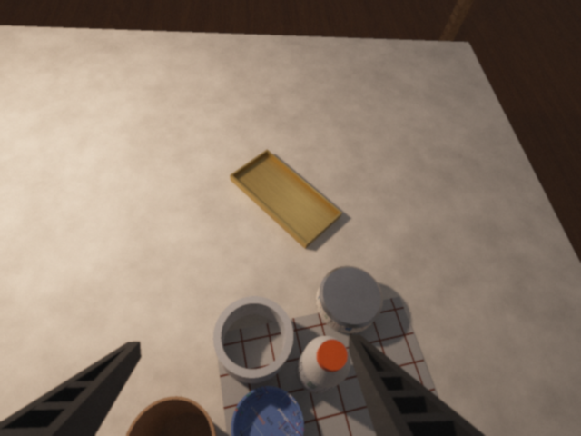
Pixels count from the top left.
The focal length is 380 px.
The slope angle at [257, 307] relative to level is 89°.
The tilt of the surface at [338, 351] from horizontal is 0°.
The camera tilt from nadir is 31°.
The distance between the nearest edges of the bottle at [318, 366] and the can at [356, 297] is 31 mm.
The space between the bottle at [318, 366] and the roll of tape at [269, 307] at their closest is 14 mm.
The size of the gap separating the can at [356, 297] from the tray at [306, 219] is 55 mm.
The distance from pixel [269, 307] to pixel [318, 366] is 101 mm.
